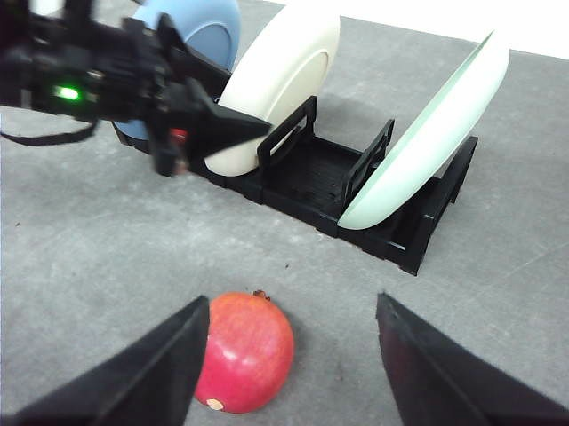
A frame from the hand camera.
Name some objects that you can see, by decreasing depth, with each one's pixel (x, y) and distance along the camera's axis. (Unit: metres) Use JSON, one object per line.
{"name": "black dish rack", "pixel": [309, 178], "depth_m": 0.451}
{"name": "blue plate", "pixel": [212, 27], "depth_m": 0.415}
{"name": "cream plate", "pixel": [289, 62], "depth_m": 0.324}
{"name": "red pomegranate", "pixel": [249, 356], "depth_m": 0.257}

